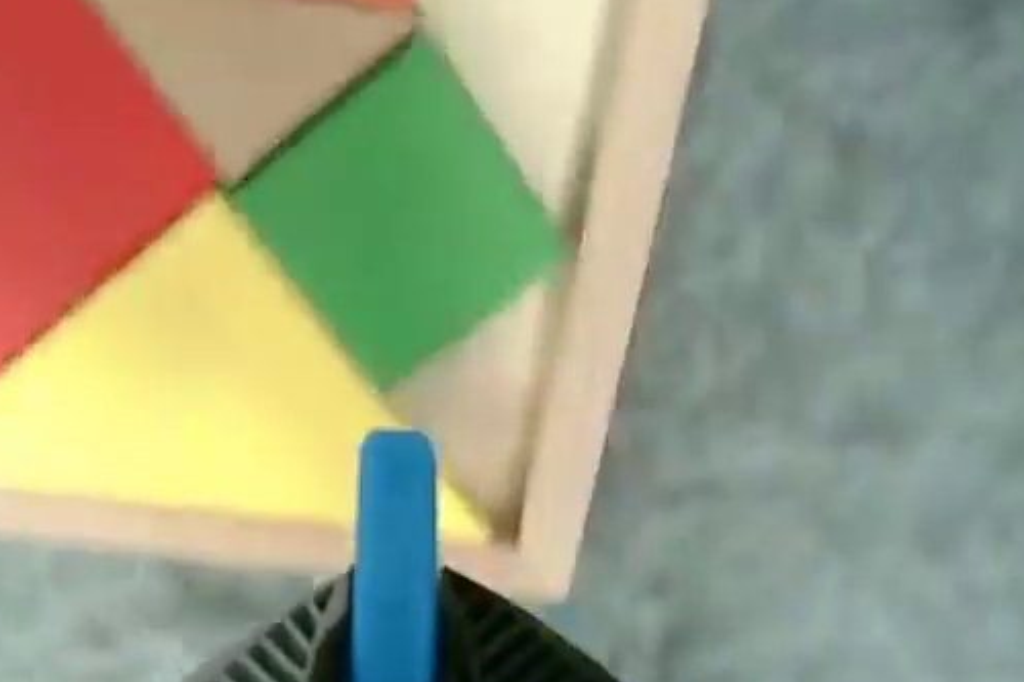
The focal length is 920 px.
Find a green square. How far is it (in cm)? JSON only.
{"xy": [394, 218], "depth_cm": 13.8}
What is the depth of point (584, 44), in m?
0.14
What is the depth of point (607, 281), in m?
0.14
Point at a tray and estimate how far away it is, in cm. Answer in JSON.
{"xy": [619, 269], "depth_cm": 14.1}
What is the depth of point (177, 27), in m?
0.13
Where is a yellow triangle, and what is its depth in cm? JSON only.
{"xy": [160, 392], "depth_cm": 14.9}
